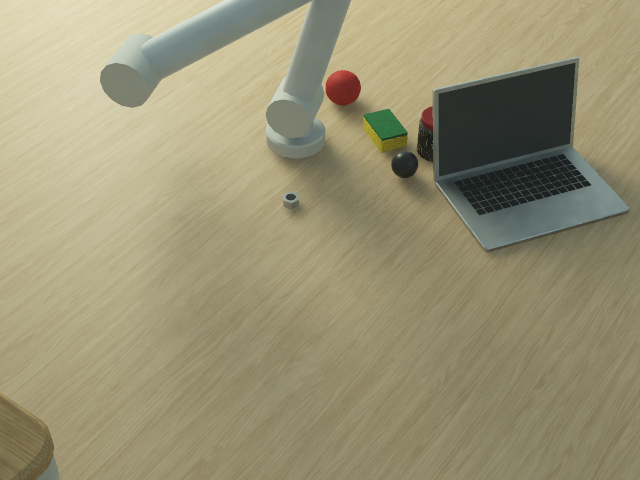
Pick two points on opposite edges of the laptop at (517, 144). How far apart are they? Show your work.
Physical size ≈ 33.8 cm
Opposite edges: (498, 75), (543, 236)
Apparent size = √((543 − 498)² + (236 − 75)²) = 167 px
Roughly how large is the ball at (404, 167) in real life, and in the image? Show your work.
Physical size ≈ 5.4 cm
Opposite edges: (404, 151), (404, 177)
Apparent size = 177 − 151 = 26 px
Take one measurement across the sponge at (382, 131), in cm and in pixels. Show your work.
Physical size ≈ 7.0 cm
Opposite edges: (372, 139), (397, 120)
Apparent size = √((397 − 372)² + (139 − 120)²) = 31 px
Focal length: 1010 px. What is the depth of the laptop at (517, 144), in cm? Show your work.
Distance from the camera = focal length × physical size / apparent size = 1010 × 33.8 / 167 = 204.4 cm
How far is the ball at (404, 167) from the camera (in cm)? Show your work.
Distance from the camera = focal length × physical size / apparent size = 1010 × 5.4 / 26 = 209.8 cm
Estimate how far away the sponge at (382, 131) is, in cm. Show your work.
Distance from the camera = focal length × physical size / apparent size = 1010 × 7.0 / 31 = 228.1 cm
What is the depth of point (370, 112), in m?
2.288
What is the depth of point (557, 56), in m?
2.466
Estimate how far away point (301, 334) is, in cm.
179.6
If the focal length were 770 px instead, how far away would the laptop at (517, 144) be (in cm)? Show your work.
Distance from the camera = focal length × physical size / apparent size = 770 × 33.8 / 167 = 155.8 cm
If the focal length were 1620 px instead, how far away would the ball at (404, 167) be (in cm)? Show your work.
Distance from the camera = focal length × physical size / apparent size = 1620 × 5.4 / 26 = 336.5 cm
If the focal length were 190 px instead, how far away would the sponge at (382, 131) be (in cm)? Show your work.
Distance from the camera = focal length × physical size / apparent size = 190 × 7.0 / 31 = 42.9 cm
